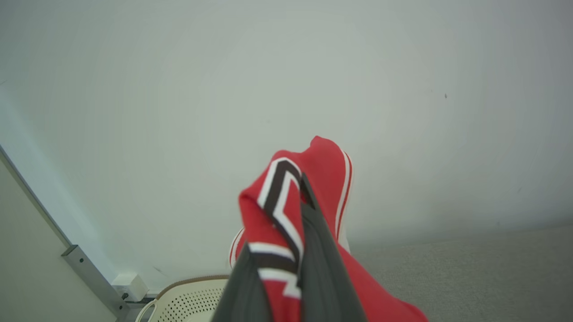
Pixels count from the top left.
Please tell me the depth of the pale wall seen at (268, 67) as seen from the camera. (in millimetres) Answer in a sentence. Measured from the camera, the pale wall seen at (268, 67) is 396 millimetres away.
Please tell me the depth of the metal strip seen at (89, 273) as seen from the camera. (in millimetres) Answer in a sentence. Measured from the camera, the metal strip seen at (89, 273) is 573 millimetres away.
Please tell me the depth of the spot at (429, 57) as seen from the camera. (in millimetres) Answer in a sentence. Measured from the camera, the spot at (429, 57) is 360 millimetres away.
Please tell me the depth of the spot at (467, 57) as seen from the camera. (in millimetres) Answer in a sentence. Measured from the camera, the spot at (467, 57) is 351 millimetres away.
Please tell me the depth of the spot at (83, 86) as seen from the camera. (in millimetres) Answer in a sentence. Measured from the camera, the spot at (83, 86) is 442 millimetres away.
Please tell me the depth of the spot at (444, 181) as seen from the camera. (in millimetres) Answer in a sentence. Measured from the camera, the spot at (444, 181) is 411 millimetres away.
